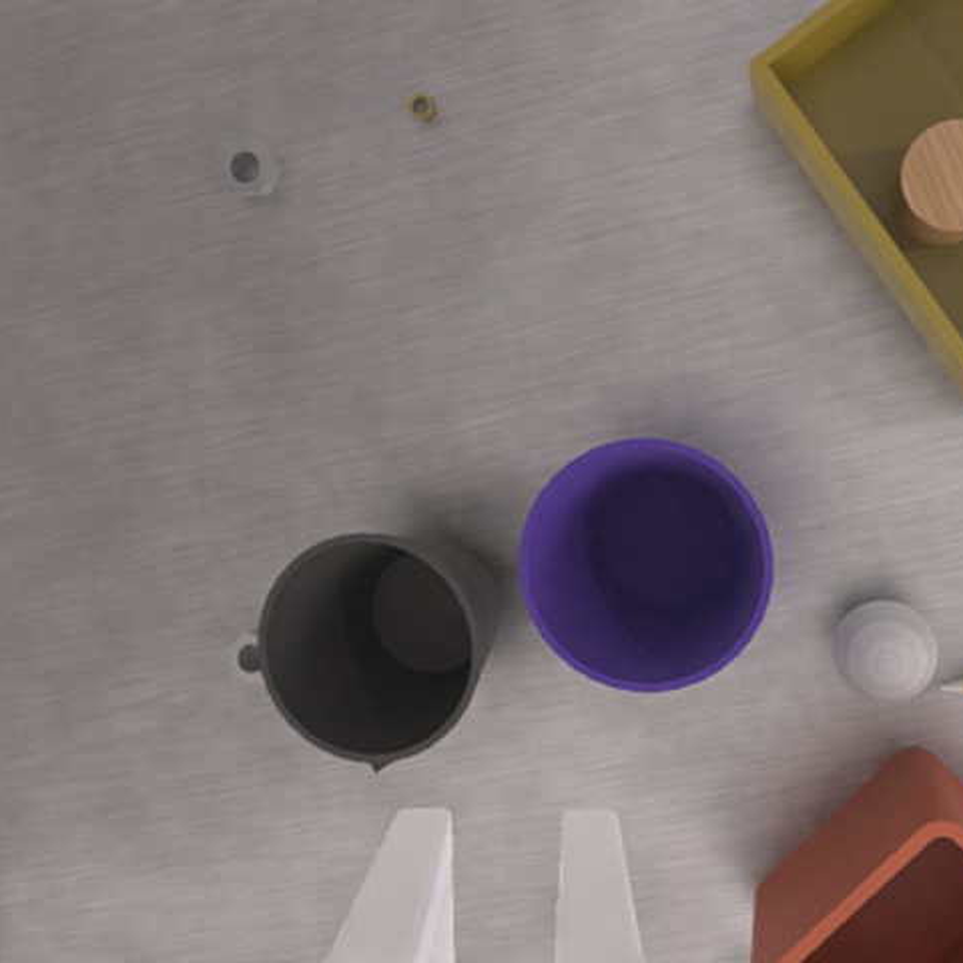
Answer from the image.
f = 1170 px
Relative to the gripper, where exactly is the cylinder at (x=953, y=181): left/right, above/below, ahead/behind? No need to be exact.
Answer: right 13 cm, up 10 cm, forward 28 cm
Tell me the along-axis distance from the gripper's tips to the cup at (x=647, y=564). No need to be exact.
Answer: 31 cm
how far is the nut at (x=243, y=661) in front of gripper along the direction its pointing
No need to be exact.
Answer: 33 cm
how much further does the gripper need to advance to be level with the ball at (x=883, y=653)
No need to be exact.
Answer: 26 cm
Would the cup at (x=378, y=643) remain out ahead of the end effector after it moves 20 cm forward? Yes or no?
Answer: yes
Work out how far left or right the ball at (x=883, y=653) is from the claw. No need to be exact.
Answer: right 11 cm
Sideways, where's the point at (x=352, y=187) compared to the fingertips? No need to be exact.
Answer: left 9 cm
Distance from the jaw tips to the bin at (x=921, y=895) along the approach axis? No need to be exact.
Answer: 27 cm
